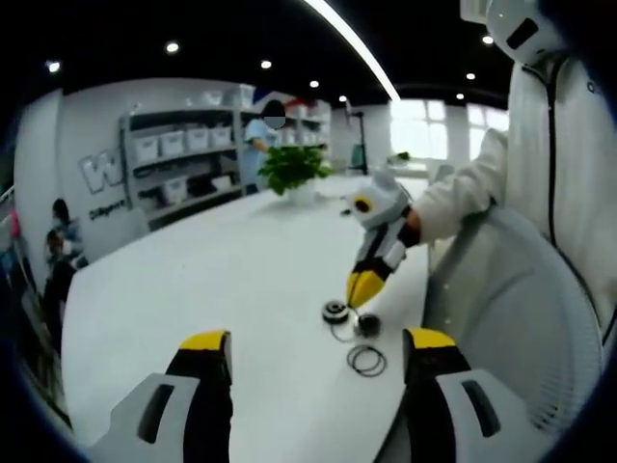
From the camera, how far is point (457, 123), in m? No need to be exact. The camera is 3.4 m from point (457, 123).
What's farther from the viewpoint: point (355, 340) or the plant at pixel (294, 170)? Looks like the plant at pixel (294, 170).
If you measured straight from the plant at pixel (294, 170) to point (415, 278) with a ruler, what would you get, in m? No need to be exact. Best guess: 0.7 m.
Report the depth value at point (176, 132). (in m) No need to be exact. 1.6 m or so.
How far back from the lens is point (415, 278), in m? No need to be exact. About 0.4 m from the camera.
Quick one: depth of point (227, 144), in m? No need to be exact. It's roughly 2.2 m from the lens.
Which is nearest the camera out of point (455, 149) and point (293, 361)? Point (293, 361), it seems.
